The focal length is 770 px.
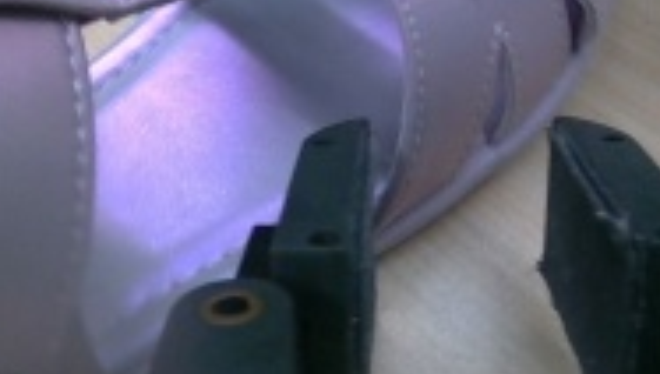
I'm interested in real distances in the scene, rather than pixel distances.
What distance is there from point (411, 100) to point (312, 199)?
29 millimetres

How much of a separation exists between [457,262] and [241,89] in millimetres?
50

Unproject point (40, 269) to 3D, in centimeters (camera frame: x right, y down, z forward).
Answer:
(-2.5, 0.7, 7.1)

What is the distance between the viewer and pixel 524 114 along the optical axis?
0.127m

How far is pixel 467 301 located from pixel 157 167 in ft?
0.178

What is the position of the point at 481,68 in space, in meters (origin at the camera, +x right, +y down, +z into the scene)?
(0.023, -0.018, 0.115)

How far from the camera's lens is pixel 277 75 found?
144mm

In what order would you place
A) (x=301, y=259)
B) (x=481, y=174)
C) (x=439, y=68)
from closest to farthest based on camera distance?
1. (x=301, y=259)
2. (x=439, y=68)
3. (x=481, y=174)

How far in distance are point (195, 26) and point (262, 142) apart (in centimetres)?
3.7

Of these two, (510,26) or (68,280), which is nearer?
(68,280)

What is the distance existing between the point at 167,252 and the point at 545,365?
60 millimetres

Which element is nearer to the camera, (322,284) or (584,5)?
(322,284)

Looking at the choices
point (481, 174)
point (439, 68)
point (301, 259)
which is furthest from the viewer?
point (481, 174)

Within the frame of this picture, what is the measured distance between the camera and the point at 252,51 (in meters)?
0.146

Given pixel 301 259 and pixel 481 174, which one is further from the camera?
pixel 481 174

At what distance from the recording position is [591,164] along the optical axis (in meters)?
0.084

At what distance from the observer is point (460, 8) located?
0.361 ft

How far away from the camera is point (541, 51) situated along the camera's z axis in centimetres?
12.2

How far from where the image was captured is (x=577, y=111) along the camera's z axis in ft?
0.456

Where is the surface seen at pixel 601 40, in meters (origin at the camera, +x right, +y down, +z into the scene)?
(0.054, -0.029, 0.146)

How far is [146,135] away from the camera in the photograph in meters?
0.132

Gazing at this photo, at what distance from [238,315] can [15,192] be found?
22 millimetres

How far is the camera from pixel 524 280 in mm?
125
